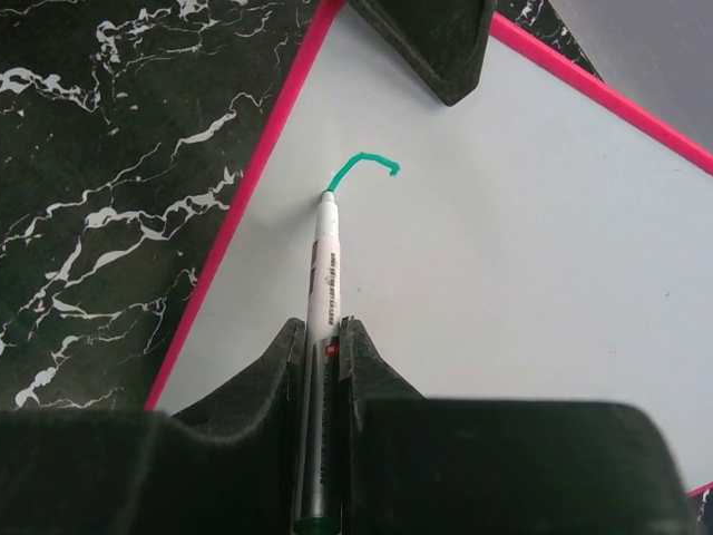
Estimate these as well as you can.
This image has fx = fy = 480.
Estimate how far from the lens the spot at <334, 55> is. In mm, please. Tell me briefly.

About 158 millimeters from the camera.

Tell me by how much the spot at <47, 225> is farther from the camera than the spot at <529, 137>. In mm, please. Tell me briefly.

Around 139 millimeters, I think.

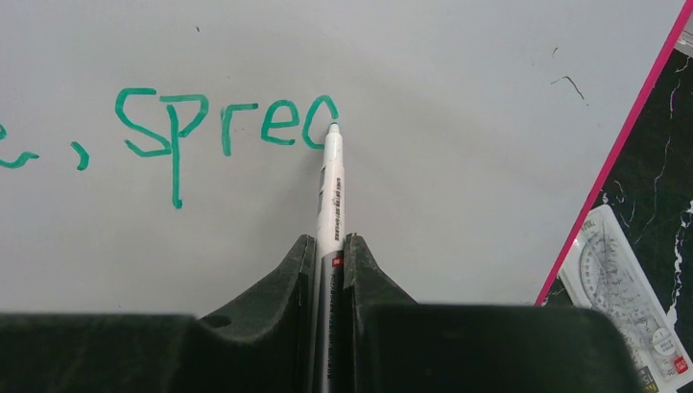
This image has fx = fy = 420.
Estimate how far from the lens the spot at <152, 215> is. In mm, please. Tell me briefly.

About 206 millimeters from the camera.

